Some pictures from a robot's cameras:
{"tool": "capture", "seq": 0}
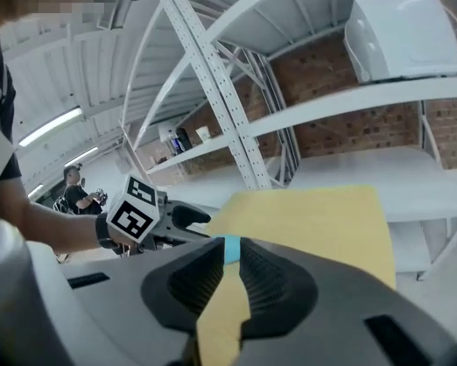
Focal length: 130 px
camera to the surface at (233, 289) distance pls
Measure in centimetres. about 26.5 centimeters
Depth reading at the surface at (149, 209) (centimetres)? about 18.1 centimeters
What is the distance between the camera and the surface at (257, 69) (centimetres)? about 75.9 centimeters
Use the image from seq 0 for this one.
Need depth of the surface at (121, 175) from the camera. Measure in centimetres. about 488.8 centimeters
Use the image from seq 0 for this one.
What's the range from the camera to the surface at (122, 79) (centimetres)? about 173.3 centimeters
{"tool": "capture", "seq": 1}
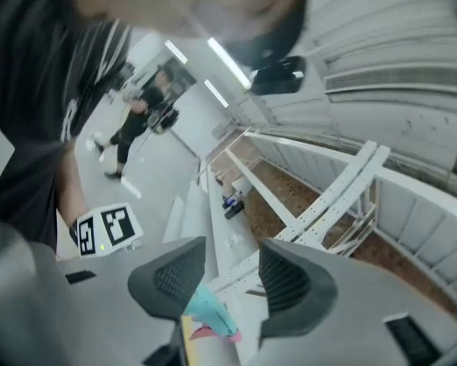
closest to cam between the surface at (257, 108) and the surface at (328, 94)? the surface at (328, 94)
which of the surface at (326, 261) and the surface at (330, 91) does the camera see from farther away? the surface at (330, 91)
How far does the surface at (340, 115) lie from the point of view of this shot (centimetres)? about 106.2 centimeters
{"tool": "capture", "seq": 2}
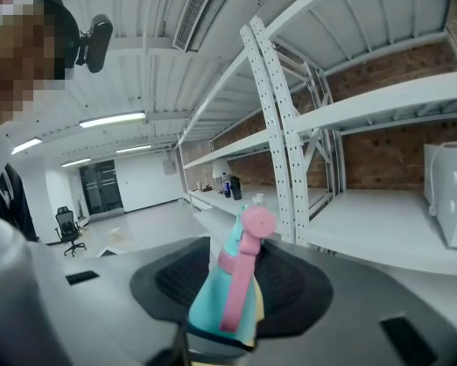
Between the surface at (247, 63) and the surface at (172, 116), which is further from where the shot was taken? the surface at (172, 116)
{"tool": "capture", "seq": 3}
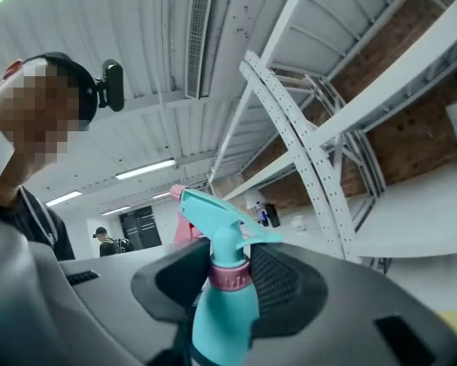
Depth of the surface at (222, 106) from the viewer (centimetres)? about 207.7 centimeters
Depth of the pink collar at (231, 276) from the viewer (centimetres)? about 8.3 centimeters
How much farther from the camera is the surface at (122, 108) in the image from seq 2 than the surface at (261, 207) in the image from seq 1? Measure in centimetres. 37.0 centimeters
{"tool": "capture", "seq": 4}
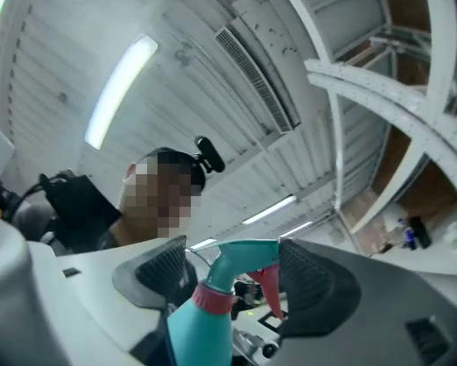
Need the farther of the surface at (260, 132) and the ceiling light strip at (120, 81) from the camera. the surface at (260, 132)
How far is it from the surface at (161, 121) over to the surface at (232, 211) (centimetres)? about 249.9 centimeters
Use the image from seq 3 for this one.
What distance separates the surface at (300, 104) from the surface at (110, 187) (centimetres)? about 431.5 centimeters
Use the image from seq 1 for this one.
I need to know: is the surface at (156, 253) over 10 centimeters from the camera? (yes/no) no
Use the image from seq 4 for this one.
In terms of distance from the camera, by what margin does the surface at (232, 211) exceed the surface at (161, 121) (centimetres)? about 183.6 centimeters
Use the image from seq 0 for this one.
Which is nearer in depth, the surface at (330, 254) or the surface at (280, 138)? the surface at (330, 254)
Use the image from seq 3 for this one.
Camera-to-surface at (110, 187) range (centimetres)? about 288.1 centimeters
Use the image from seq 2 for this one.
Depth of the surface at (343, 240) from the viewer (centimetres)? about 33.8 centimeters
